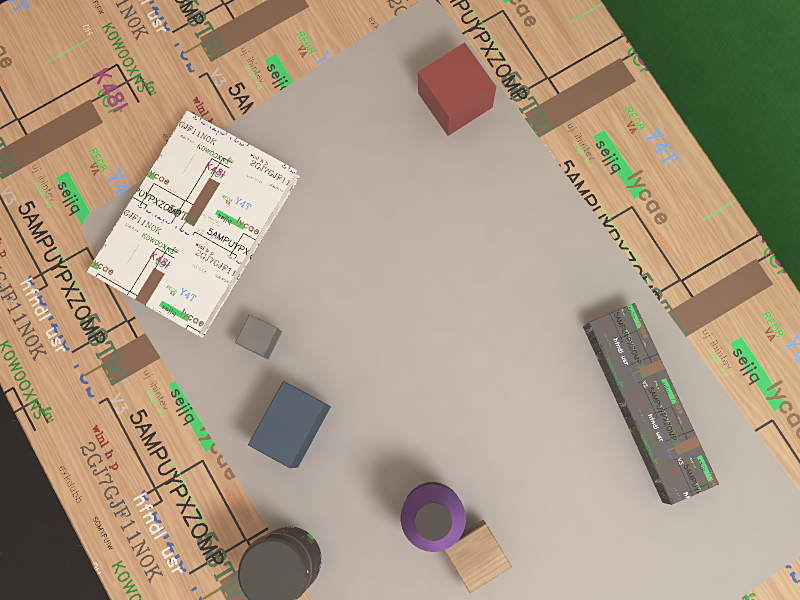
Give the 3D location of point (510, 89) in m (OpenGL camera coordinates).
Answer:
(0.114, 0.217, -0.959)

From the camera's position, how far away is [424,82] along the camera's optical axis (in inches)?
35.66

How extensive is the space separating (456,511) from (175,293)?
0.35 m

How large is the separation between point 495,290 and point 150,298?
1.117 ft

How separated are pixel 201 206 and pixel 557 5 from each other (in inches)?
16.72

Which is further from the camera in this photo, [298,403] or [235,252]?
[235,252]

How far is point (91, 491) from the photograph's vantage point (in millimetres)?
904

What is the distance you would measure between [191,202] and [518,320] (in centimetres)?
34.6

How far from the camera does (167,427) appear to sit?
2.991ft

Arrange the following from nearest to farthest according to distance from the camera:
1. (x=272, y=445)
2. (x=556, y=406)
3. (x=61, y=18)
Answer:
(x=272, y=445)
(x=556, y=406)
(x=61, y=18)

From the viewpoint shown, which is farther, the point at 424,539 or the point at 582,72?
the point at 582,72

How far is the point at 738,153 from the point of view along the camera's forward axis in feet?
3.82

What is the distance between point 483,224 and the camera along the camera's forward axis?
0.94 meters

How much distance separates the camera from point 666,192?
93.6 cm

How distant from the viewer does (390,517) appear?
2.923ft

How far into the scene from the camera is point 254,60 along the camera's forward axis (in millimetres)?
972

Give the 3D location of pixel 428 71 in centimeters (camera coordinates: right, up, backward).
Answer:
(2.8, 22.3, -90.5)
